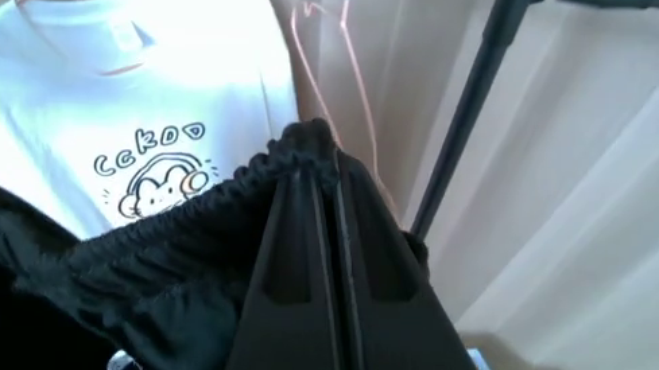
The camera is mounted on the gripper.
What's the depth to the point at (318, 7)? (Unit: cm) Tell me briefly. From the viewpoint of this photo, the point at (318, 7) is 64.4 centimeters away.
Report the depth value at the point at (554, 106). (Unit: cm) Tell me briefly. Looking through the camera, the point at (554, 106) is about 67.0 centimeters away.
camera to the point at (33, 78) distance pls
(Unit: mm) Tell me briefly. Looking through the camera, the point at (33, 78) is about 462 millimeters away.
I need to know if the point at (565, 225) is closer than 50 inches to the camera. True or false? true
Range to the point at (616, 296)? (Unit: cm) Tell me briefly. Looking through the camera, the point at (616, 296) is about 87.8 centimeters away.
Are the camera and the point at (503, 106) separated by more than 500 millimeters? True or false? true
